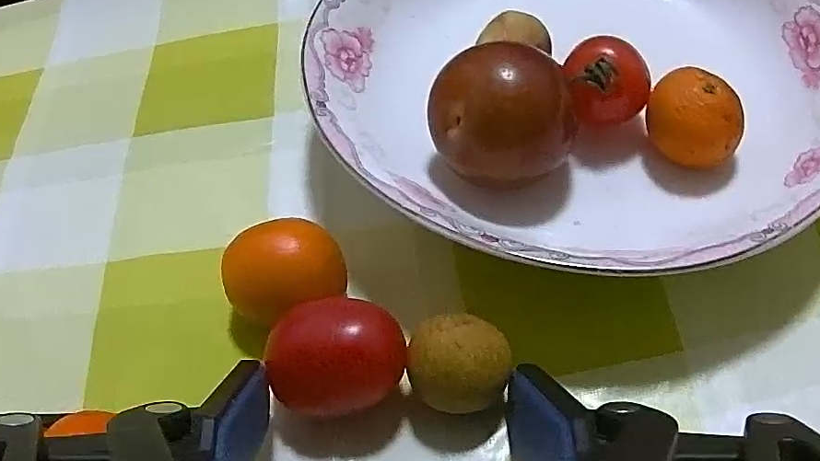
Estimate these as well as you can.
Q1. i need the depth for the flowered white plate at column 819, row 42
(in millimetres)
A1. Its depth is about 192 mm.

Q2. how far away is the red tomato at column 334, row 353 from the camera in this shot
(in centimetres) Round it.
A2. Roughly 14 cm.

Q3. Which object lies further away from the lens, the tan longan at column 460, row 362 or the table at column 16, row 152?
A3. The table lies farther out.

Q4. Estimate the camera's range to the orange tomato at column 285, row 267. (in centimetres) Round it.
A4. About 17 cm.

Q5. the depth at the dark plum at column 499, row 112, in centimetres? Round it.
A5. Looks like 18 cm.

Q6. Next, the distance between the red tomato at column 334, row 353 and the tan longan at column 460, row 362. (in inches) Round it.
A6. Best guess: 1 in.

